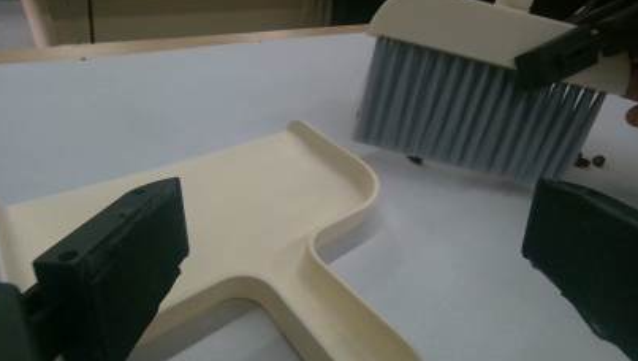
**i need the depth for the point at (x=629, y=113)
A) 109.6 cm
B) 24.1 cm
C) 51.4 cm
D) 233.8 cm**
B) 24.1 cm

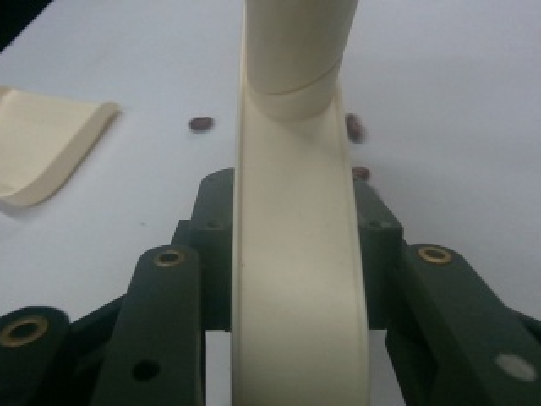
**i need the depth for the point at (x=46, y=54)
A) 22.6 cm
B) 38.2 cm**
B) 38.2 cm

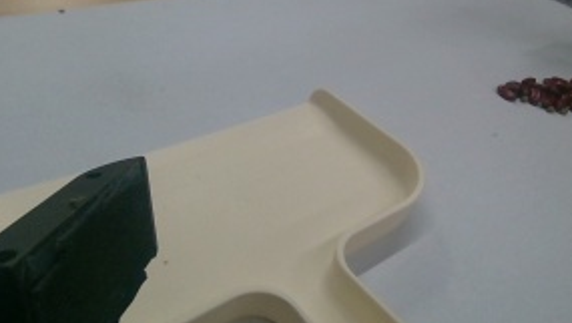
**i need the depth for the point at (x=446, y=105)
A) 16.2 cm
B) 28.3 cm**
B) 28.3 cm

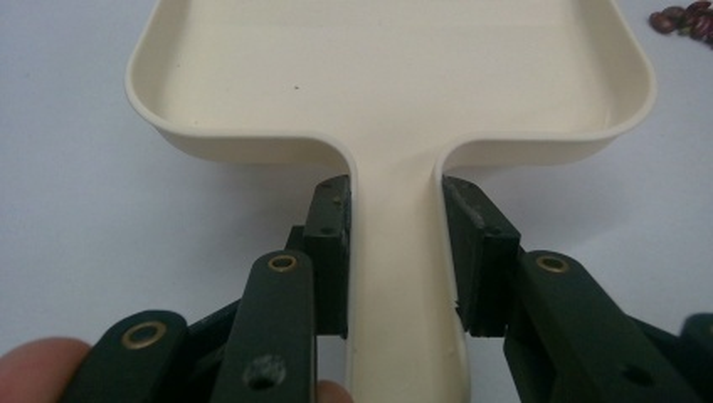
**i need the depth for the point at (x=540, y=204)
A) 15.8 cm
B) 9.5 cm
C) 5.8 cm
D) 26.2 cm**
A) 15.8 cm

